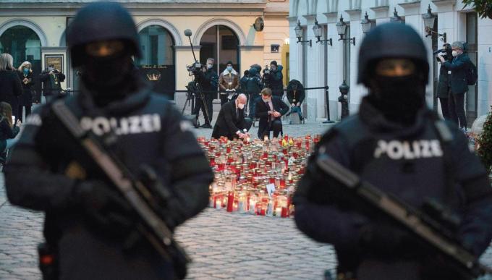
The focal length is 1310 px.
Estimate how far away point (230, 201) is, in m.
14.320
